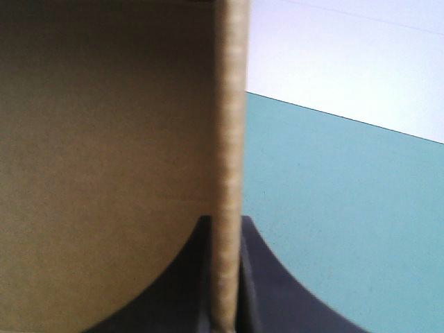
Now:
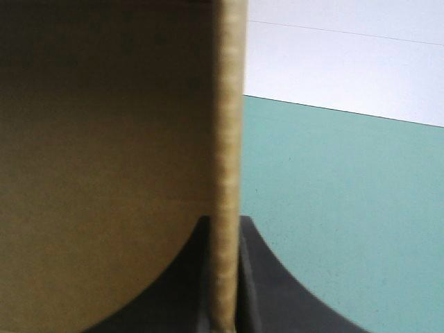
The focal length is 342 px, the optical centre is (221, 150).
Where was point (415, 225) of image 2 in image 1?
[412, 236]
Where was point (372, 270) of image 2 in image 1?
[365, 275]
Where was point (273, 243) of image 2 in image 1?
[276, 242]
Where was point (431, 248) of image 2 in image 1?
[423, 259]
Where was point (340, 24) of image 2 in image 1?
[361, 31]
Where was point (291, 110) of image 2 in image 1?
[305, 111]
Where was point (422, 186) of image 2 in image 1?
[423, 197]
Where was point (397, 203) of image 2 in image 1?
[397, 213]
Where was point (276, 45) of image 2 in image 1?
[295, 46]
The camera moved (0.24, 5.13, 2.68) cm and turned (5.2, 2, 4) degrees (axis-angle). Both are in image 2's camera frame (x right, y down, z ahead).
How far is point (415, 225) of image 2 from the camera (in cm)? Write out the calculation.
Match in image 1: (412, 236)
Lens distortion: small
Corrected for the turn = (412, 236) rotated by (-5.2, -2, -4) degrees = (408, 254)
Disparity in y = 254 - 225 = 29 px
Pixels from centre = 254 - 150 = 104 px
Depth = (focal length * move down - pixels from centre * move ahead) / disparity = (342 * 5.13 - 104 * 2.68) / 29 = (1754.46 - 278.72) / 29 = 1475.74 / 29 = 50.9 cm
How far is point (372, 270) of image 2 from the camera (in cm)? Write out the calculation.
Match in image 1: (365, 275)
Lens distortion: small
Corrected for the turn = (365, 275) rotated by (-5.2, -2, -4) degrees = (366, 299)
Disparity in y = 299 - 270 = 29 px
Pixels from centre = 299 - 150 = 149 px
Depth = (focal length * move down - pixels from centre * move ahead) / disparity = (342 * 5.13 - 149 * 2.68) / 29 = (1754.46 - 399.32) / 29 = 1355.14 / 29 = 46.7 cm
